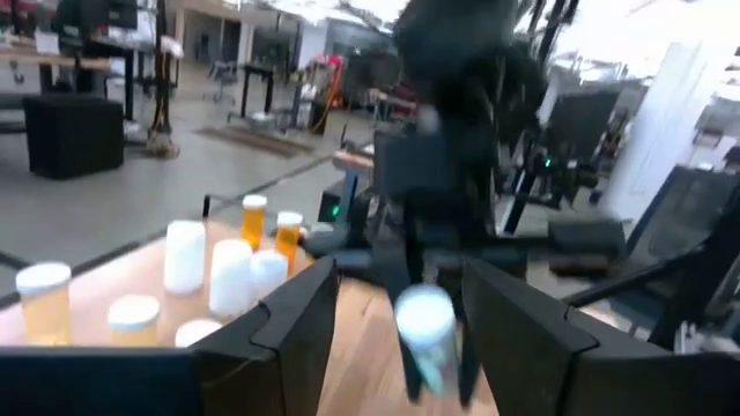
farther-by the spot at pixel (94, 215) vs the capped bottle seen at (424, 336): 2.2 metres
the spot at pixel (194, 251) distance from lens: 0.3 metres
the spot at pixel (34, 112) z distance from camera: 2.5 metres
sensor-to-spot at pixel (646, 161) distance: 4.2 metres
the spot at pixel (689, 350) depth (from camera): 0.6 metres
